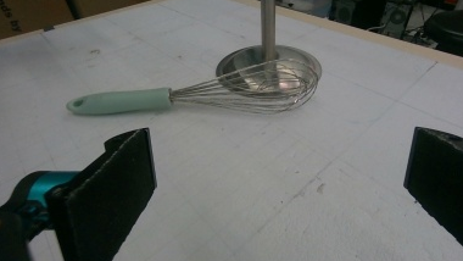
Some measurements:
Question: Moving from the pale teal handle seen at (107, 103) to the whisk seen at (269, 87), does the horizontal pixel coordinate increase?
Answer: Yes

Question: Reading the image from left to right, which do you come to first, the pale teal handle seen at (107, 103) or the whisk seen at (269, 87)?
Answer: The pale teal handle

